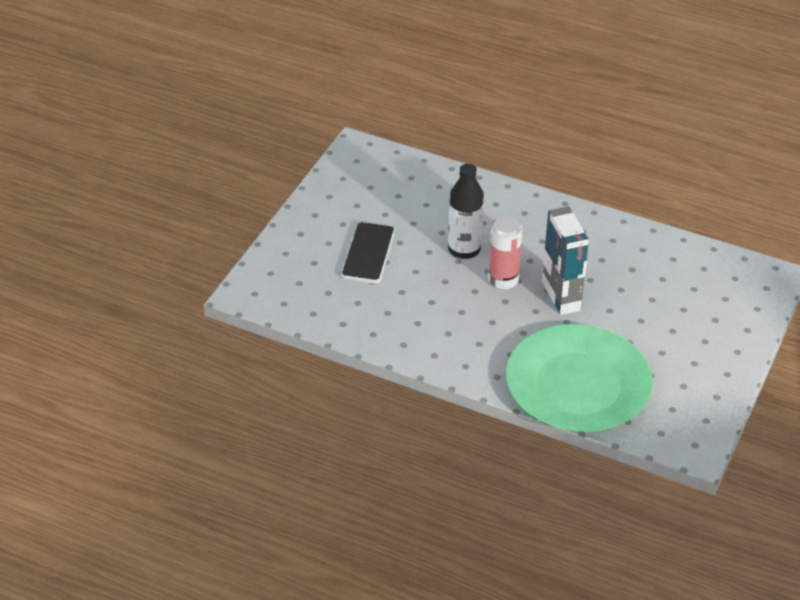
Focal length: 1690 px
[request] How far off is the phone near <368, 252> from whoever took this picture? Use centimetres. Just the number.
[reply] 303
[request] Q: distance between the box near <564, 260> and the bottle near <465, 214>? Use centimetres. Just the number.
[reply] 21
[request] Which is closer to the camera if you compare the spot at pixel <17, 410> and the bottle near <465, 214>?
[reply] bottle near <465, 214>
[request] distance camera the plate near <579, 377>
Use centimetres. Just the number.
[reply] 282
